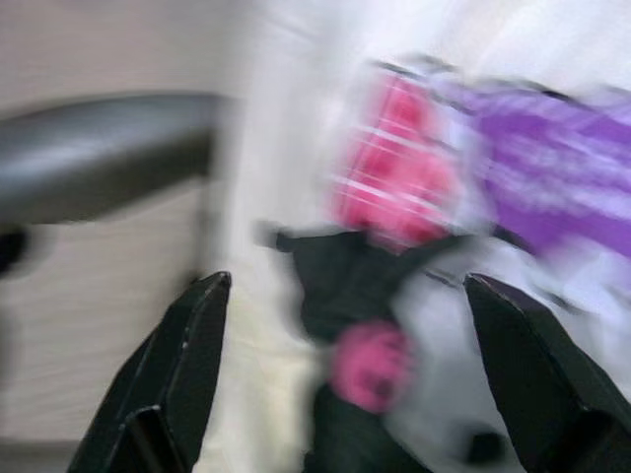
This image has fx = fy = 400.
* **closer to camera (the surface at [50, 153] vs the surface at [186, 403]):** surface at [186, 403]
* **excess range of the surface at [403, 249] relative to the surface at [507, 381] (millimetres):** 63
* **the surface at [520, 325] depth (millimetres):** 87
* **the surface at [565, 408] z-depth (millimetres):** 72
